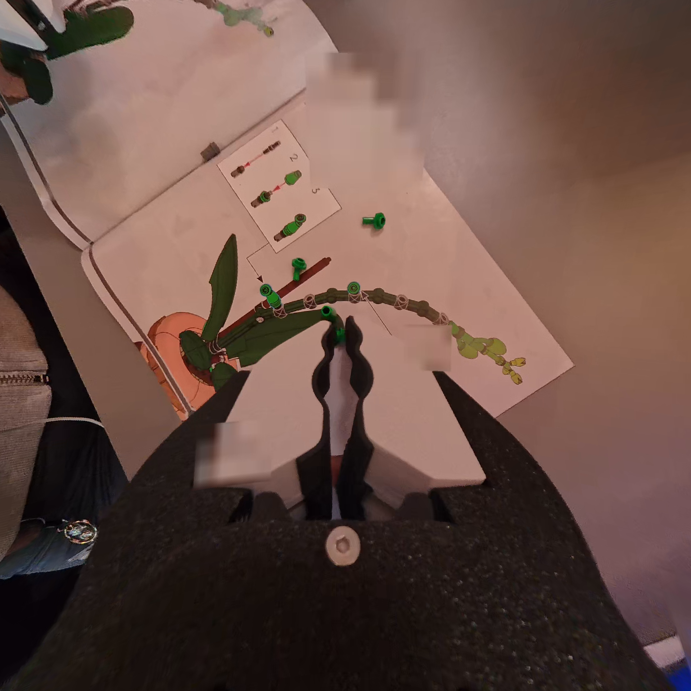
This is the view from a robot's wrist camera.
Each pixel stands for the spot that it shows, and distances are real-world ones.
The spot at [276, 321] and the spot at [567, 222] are 15 cm apart.
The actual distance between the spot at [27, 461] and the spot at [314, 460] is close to 29 cm.
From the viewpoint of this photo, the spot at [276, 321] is 15 cm away.
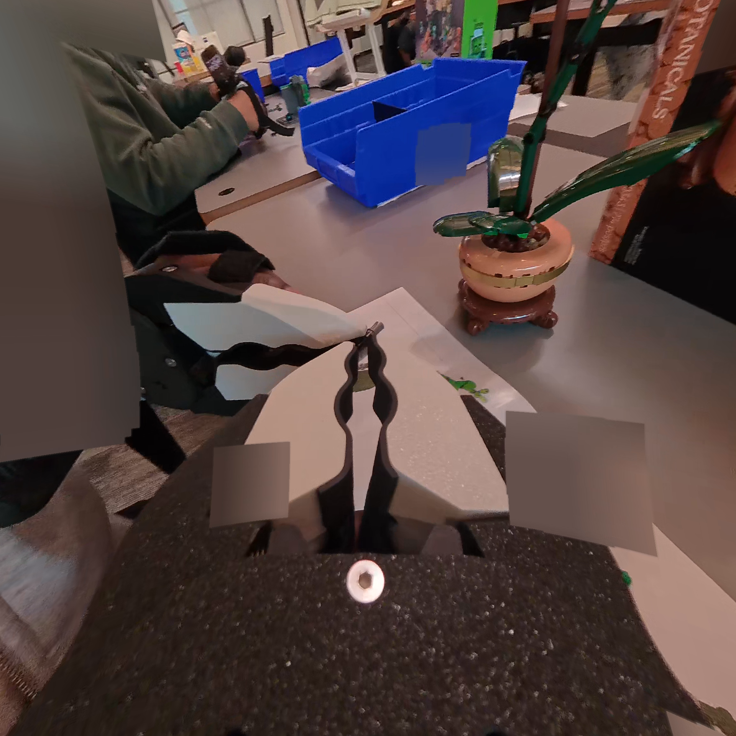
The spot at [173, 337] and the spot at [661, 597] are 27 cm apart.
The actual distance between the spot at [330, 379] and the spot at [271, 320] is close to 5 cm.
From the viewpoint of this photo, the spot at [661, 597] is 15 cm away.
